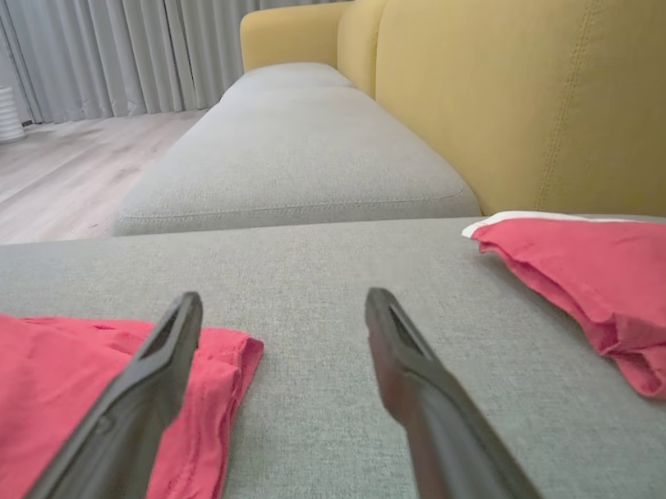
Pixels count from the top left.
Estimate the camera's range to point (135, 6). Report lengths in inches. 117.4 in
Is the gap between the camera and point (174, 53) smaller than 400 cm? yes
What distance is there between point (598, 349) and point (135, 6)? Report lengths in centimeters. 373.7 cm
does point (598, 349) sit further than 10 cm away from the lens yes
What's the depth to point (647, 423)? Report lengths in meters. 0.195 m
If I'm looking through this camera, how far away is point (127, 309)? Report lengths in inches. 10.2 in
